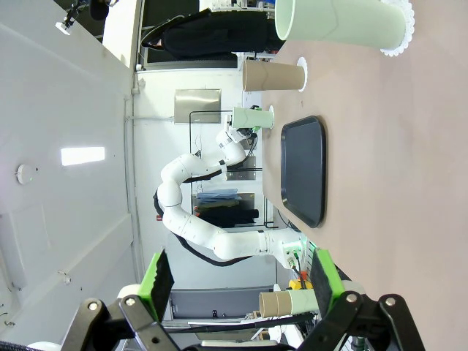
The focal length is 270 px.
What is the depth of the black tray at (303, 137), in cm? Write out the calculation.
Actual size ≈ 26.3 cm
Edge pixels: (303, 118), (303, 221)
Apparent size = 221 - 118 = 103 px
Depth = focal length * actual size / apparent size = 270 * 26.3 / 103 = 68.9 cm
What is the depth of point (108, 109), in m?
3.23
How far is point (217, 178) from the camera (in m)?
4.34
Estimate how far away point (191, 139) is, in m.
4.36
